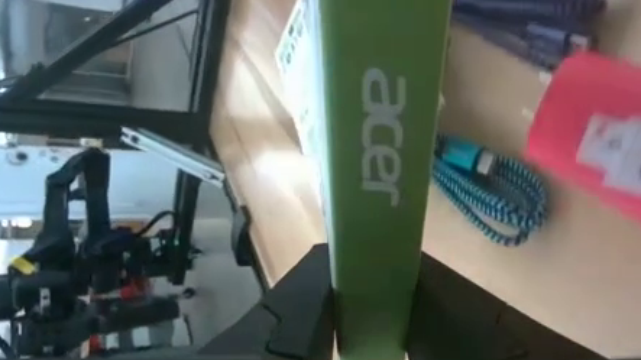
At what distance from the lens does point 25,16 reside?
157.86 inches

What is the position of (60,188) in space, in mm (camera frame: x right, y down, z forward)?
(-453, 15, 817)

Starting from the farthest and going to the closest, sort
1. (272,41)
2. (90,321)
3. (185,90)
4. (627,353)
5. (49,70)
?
(185,90), (90,321), (49,70), (272,41), (627,353)

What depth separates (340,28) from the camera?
0.057 m

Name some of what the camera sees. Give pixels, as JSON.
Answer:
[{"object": "cable", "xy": [494, 194]}, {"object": "purple cord", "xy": [538, 6]}]

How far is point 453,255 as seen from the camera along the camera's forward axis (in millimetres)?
207

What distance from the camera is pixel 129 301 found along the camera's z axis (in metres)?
0.654

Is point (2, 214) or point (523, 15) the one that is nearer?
point (523, 15)

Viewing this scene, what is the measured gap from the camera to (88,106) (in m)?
0.574

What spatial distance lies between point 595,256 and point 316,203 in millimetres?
205

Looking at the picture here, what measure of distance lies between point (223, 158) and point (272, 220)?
0.184m

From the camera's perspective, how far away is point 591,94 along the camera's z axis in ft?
0.383

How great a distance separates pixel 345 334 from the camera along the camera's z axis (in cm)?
8.8

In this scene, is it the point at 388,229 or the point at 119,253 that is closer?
the point at 388,229

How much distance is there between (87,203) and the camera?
2.645 feet

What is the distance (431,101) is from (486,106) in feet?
0.460

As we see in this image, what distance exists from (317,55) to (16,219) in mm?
4141

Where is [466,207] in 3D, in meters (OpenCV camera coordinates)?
(0.058, 0.011, 0.186)
